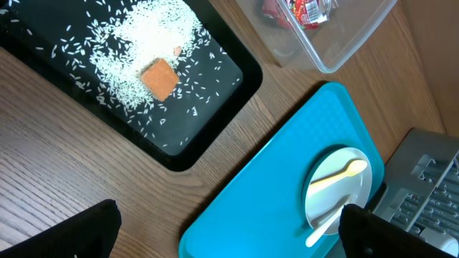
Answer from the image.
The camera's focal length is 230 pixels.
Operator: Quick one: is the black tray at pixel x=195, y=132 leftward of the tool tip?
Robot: yes
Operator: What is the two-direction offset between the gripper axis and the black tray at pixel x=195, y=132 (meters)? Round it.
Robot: Move 0.05 meters left and 0.08 meters down.
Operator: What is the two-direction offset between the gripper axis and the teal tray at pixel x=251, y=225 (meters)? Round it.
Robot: It's 0.04 meters right and 0.26 meters down.
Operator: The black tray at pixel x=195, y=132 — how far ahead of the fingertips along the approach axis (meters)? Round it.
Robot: The black tray at pixel x=195, y=132: 0.23 meters.
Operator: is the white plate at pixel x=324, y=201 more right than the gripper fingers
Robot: yes
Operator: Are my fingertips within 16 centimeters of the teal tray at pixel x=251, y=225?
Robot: no
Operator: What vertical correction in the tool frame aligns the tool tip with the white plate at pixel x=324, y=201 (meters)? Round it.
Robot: The gripper should go 0.27 meters down.
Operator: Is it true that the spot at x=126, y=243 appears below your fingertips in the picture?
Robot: Yes.
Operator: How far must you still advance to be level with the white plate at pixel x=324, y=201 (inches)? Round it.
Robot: About 12 inches.
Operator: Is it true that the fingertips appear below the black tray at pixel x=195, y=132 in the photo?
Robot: Yes.
